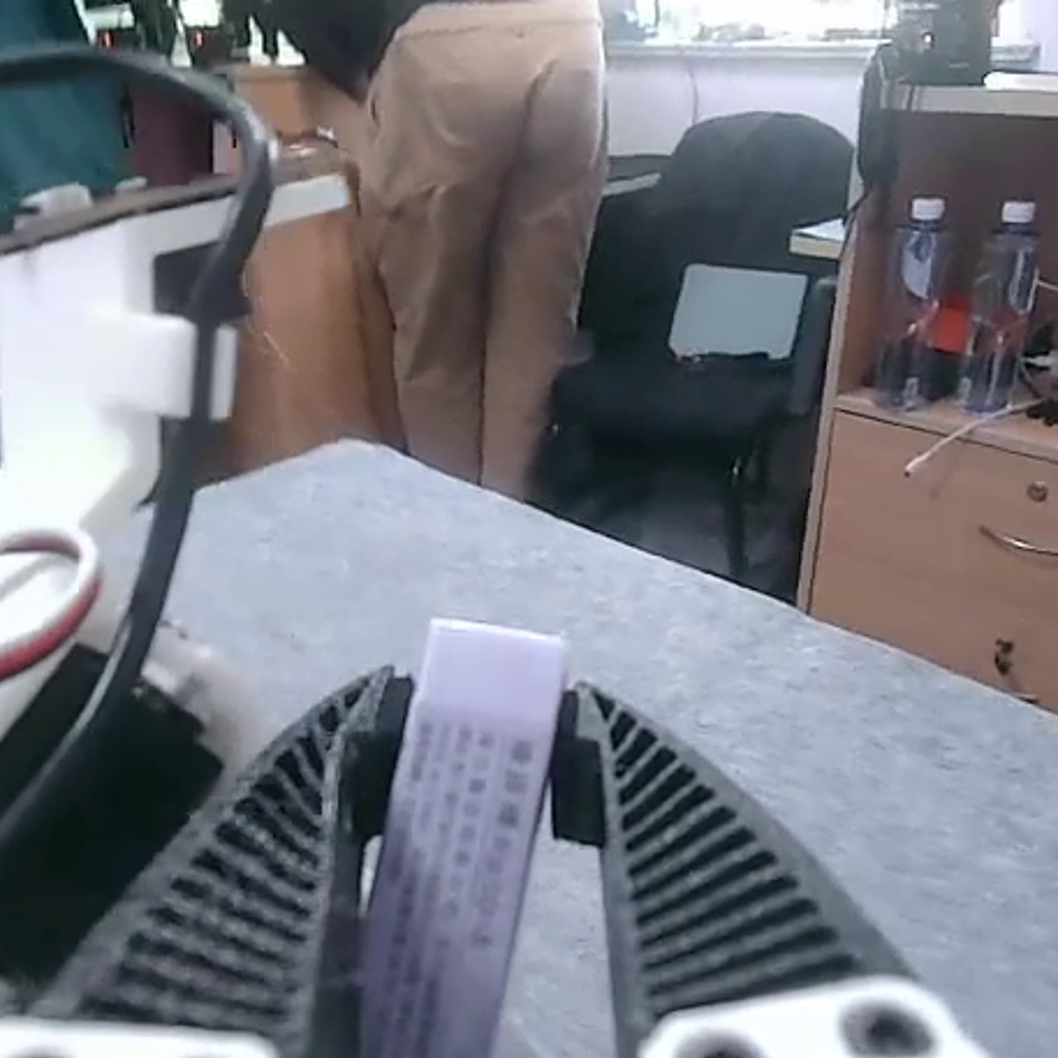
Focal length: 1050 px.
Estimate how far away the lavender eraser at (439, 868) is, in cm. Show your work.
Actual size ≈ 1.7 cm
Edges: (379, 856), (527, 886)
Size in the image = √((527 − 379)² + (886 − 856)²) = 151 px
Distance from the camera = focal length × actual size ÷ size in the image = 1050 × 1.7 ÷ 151 = 11.8 cm
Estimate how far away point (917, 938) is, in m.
0.335
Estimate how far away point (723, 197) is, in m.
1.713
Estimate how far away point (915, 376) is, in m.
1.231
